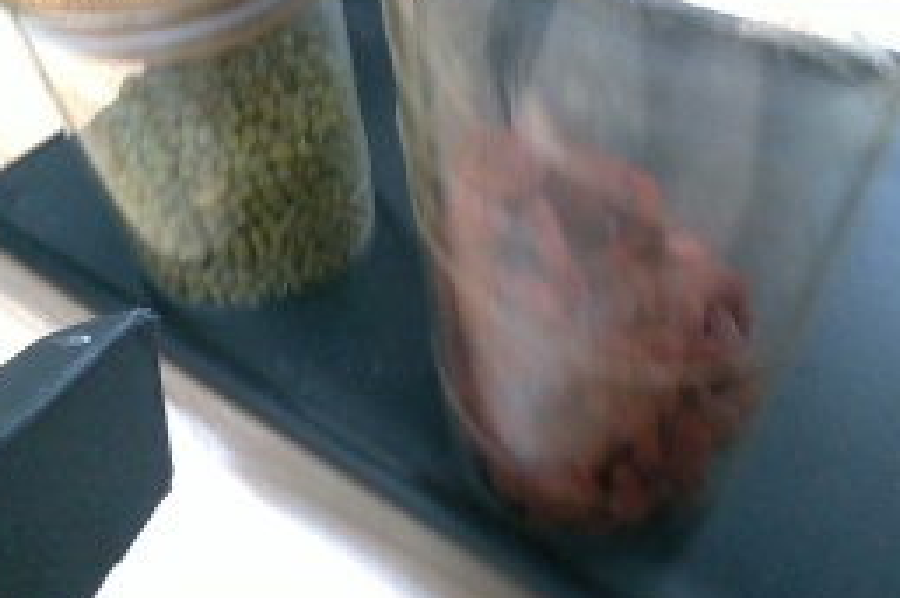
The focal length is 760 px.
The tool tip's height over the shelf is 59 mm.
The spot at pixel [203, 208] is 38 mm above the shelf.
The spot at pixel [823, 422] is 0 mm above the shelf.
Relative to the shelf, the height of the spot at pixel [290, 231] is 26 mm.
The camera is 149 mm above the shelf.
